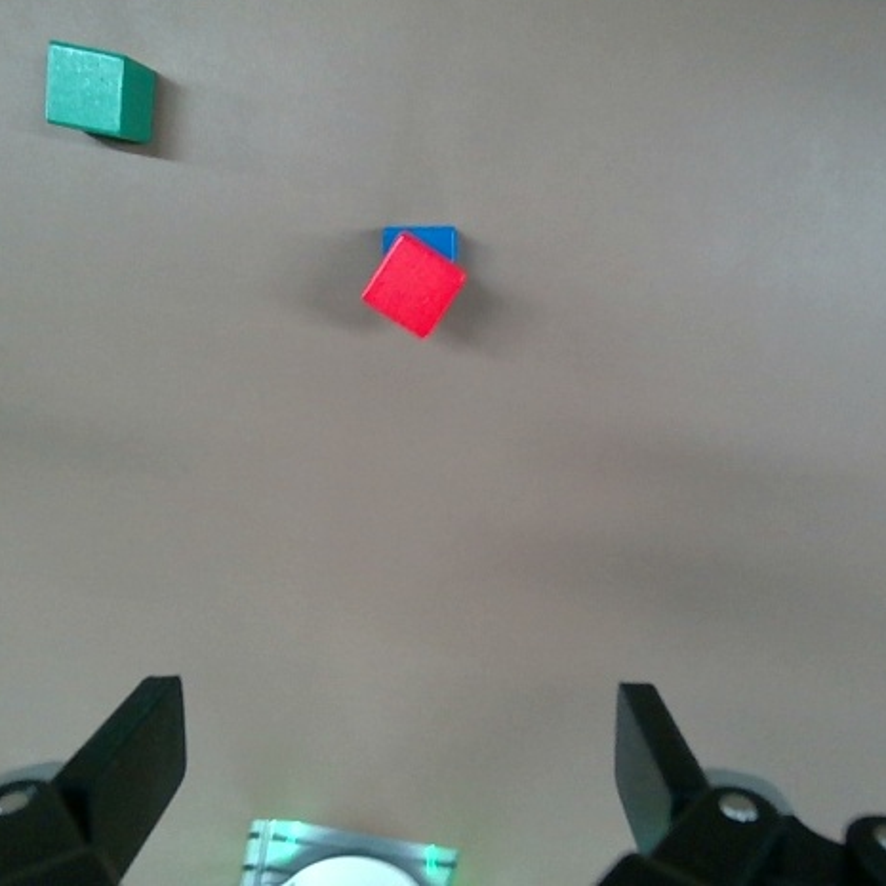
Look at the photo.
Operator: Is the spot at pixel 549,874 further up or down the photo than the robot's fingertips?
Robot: In the photo, the spot at pixel 549,874 appears further down.
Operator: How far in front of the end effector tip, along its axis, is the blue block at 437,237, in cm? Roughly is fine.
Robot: Estimated 35 centimeters.
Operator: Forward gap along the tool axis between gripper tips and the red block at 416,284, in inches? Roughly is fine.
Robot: Around 12 inches to go.
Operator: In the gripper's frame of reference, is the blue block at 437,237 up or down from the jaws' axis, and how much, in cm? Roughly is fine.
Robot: It's 15 centimeters up in the gripper's frame.
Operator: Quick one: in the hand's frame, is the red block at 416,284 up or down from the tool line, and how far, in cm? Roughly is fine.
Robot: You'd move 12 centimeters up.
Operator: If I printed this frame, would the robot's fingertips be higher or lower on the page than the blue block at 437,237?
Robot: The robot's fingertips are lower in the frame.
